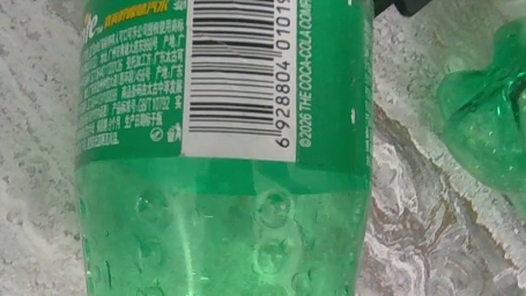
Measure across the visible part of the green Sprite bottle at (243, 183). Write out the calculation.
Actual span ≈ 5.4 cm
Opposite edges: (76, 183), (370, 183)
Span in pixels = 370 - 76 = 294 px
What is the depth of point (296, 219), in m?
0.073
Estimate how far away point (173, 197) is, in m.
0.071
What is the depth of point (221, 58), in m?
0.073
